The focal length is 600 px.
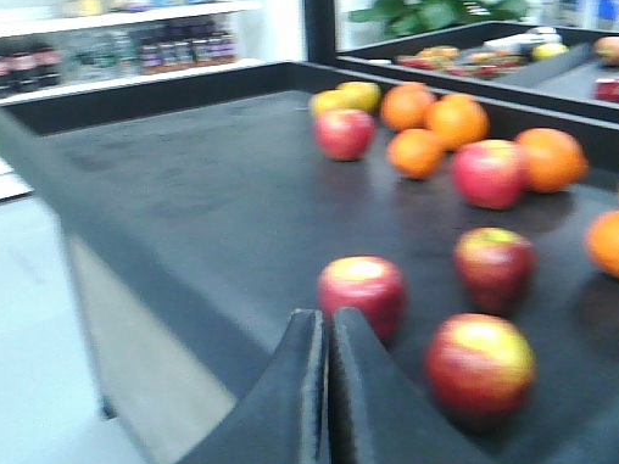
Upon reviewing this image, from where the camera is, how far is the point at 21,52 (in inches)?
109.45

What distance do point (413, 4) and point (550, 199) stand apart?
91.42 inches

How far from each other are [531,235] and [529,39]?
1.13 meters

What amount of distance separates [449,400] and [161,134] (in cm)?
90.9

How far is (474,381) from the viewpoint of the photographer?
0.43m

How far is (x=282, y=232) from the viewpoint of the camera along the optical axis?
789mm

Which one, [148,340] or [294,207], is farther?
[148,340]

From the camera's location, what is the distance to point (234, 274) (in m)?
0.69

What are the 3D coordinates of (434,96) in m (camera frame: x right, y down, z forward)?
(0.244, -0.265, 1.166)

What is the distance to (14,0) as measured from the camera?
110.64 inches

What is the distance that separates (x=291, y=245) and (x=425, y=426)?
0.68 metres

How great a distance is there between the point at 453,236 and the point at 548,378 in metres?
0.27

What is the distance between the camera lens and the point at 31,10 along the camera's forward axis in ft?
9.40

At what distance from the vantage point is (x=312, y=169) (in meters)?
1.00

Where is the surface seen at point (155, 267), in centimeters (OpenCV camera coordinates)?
(-15.4, 3.5, 60.7)

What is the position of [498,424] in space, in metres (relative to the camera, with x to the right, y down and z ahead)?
(0.139, 0.141, 0.448)

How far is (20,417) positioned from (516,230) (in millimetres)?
1278

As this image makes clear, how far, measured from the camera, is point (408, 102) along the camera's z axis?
1.12 m

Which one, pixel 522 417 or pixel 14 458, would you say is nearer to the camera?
pixel 522 417

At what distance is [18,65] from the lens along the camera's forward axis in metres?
2.71

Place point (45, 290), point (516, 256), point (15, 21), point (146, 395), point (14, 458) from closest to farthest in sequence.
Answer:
point (516, 256)
point (146, 395)
point (14, 458)
point (45, 290)
point (15, 21)

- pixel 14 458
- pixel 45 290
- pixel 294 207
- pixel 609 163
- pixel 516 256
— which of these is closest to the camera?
pixel 516 256
